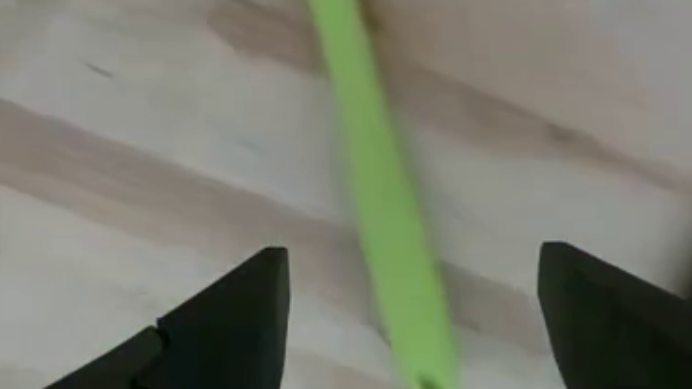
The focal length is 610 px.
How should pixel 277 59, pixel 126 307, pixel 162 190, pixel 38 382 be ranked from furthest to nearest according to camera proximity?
pixel 38 382 > pixel 126 307 > pixel 162 190 > pixel 277 59

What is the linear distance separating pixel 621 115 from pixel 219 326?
0.355 feet

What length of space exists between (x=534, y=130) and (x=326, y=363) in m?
0.096

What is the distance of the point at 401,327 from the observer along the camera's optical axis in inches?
6.94

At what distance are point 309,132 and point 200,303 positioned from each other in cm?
7.7

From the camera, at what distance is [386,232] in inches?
6.33

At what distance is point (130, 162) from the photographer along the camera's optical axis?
0.165 meters

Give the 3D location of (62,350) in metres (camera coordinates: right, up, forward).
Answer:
(-0.093, -0.051, 0.204)

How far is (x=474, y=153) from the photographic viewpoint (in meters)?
0.150

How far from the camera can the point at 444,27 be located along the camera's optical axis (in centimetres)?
13.6

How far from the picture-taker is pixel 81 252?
0.183 meters

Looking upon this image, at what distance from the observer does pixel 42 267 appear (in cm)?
18.8

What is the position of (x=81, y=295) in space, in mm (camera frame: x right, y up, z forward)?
(-82, -31, 191)

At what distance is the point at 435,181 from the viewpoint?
0.507ft

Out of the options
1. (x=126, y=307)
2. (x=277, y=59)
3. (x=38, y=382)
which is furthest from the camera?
(x=38, y=382)

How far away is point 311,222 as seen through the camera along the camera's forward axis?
166 mm

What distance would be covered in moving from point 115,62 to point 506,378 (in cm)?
14.1

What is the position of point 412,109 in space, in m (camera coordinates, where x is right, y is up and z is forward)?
(0.016, 0.021, 0.146)

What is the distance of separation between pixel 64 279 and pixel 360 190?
99 mm

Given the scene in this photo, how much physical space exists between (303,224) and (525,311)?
6.6 centimetres

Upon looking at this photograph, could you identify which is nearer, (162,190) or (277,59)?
(277,59)

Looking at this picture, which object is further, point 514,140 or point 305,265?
point 305,265

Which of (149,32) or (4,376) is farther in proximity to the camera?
(4,376)
